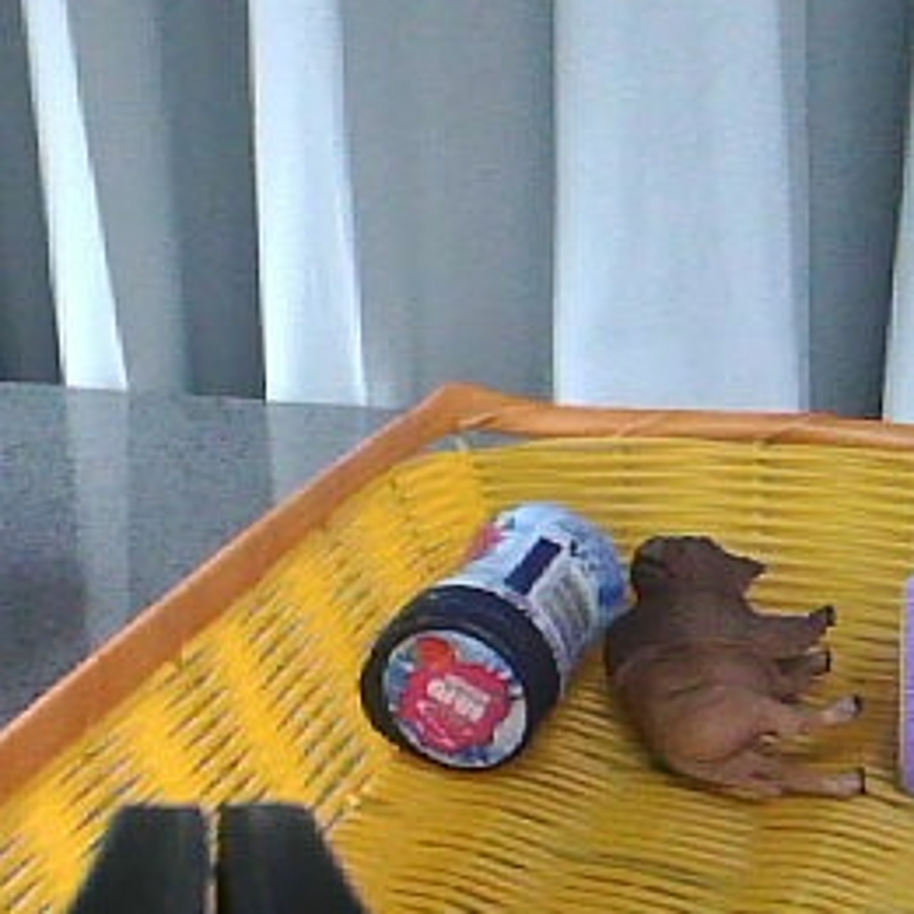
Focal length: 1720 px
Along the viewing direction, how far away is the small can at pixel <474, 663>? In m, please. 0.443 m.
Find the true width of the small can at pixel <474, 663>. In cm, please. 4.2 cm.
